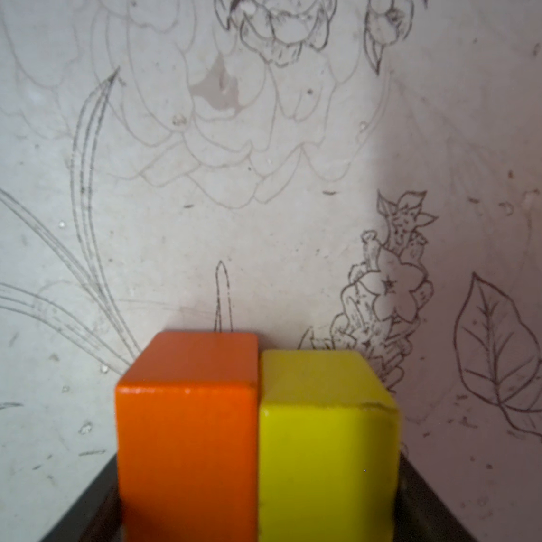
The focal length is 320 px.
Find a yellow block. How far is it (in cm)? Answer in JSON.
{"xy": [326, 452], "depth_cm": 6.9}
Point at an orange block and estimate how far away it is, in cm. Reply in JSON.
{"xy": [189, 442], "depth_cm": 6.8}
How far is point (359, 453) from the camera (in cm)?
6.9
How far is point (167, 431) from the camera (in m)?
0.067
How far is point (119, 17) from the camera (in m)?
0.085
